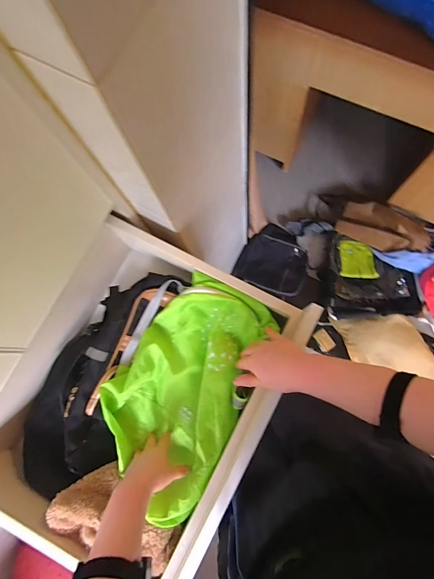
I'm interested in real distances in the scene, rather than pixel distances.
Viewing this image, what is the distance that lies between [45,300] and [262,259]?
1.08 meters

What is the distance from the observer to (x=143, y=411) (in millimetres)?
664

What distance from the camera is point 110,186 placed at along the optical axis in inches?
21.58

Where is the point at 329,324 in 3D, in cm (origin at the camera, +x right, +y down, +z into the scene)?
(49.4, 15.4, 136.6)

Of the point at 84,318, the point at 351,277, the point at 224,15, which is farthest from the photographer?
the point at 351,277

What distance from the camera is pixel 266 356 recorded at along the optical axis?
1.622 ft

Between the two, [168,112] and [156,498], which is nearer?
[168,112]

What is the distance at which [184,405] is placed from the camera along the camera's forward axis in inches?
26.09

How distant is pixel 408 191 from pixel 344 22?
69.9 centimetres

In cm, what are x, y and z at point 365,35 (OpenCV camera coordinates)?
(39.5, -66.8, 85.8)

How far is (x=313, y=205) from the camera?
149.0cm

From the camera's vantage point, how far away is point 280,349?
49.7 centimetres

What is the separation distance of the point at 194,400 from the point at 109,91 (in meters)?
0.54

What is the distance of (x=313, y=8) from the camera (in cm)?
84.5

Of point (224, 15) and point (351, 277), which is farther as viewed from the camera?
point (351, 277)

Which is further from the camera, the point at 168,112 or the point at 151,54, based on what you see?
the point at 168,112

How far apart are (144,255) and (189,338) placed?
30.5 cm

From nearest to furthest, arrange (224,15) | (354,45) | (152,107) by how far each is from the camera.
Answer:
(152,107), (224,15), (354,45)

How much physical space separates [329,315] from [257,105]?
2.838 feet

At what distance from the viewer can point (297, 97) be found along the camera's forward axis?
1.12 meters

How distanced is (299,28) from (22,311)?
980 millimetres

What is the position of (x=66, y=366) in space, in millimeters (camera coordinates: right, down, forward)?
(-333, 172, 721)

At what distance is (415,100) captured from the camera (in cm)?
94.4
